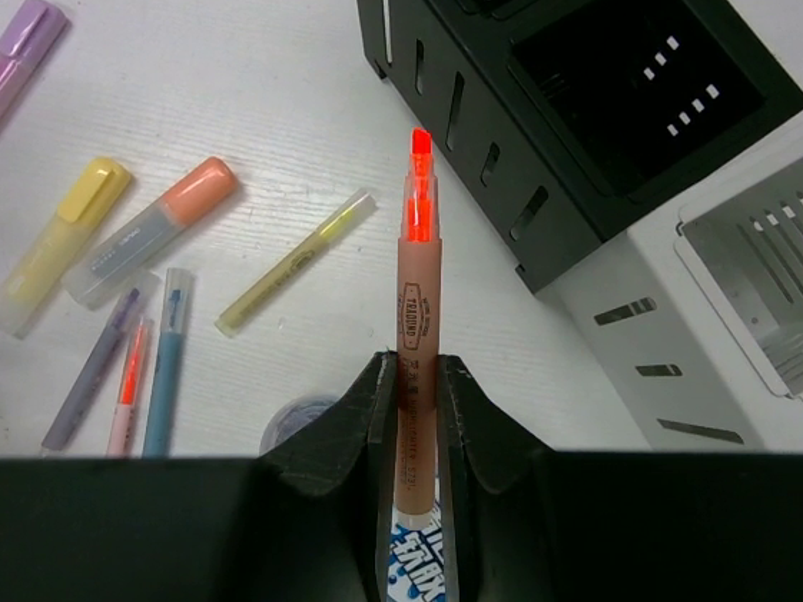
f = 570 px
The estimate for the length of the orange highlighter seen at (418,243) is 0.104 m.
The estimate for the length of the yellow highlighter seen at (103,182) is 0.117 m.
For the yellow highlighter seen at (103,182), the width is 0.023 m.
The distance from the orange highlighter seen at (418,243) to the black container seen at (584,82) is 0.228 m.
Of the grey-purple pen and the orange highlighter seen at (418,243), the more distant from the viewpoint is the grey-purple pen.
